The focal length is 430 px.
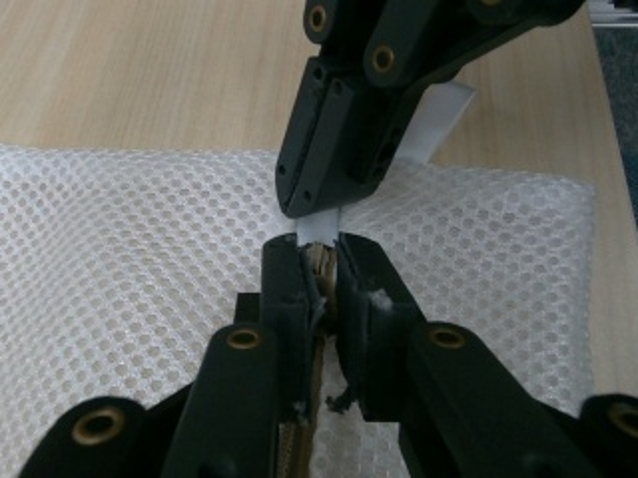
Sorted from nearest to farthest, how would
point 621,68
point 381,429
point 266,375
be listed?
point 266,375
point 381,429
point 621,68

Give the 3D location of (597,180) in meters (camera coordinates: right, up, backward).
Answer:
(0.081, 0.017, -0.134)

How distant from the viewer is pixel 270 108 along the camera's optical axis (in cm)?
14.9

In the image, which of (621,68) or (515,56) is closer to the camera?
(515,56)

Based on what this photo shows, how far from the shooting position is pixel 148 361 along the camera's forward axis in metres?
0.107

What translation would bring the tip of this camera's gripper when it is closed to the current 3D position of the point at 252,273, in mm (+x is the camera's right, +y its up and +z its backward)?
(-18, -2, -3)

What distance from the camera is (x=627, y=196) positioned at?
13.1cm

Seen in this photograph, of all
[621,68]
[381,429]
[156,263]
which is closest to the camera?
[381,429]

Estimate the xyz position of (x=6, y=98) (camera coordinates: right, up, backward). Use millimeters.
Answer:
(-118, 53, -153)

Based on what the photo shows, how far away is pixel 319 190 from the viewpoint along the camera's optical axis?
0.354 ft

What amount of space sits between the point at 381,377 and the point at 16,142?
148mm

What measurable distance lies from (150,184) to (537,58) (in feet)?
0.444

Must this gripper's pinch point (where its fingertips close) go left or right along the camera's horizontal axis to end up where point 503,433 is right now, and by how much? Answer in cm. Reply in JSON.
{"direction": "right", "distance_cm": 2.1}

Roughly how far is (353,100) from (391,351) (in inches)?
2.00

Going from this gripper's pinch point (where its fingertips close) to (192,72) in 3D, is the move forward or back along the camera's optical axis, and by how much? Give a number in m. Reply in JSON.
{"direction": "forward", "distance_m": 0.043}

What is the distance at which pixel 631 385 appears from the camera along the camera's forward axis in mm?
112

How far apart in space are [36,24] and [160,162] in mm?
99

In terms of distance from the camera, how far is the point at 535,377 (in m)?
0.109

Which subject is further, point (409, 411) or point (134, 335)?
point (134, 335)

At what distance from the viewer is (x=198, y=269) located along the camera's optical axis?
0.120m

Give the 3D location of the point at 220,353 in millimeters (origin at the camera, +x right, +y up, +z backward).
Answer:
(-15, -17, -65)

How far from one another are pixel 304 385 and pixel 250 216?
61 millimetres

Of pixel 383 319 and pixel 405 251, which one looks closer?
pixel 383 319

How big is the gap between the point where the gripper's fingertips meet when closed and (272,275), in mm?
34

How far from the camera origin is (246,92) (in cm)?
15.2

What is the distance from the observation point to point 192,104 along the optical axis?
15.0 cm

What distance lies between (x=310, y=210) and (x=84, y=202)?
7.9 cm
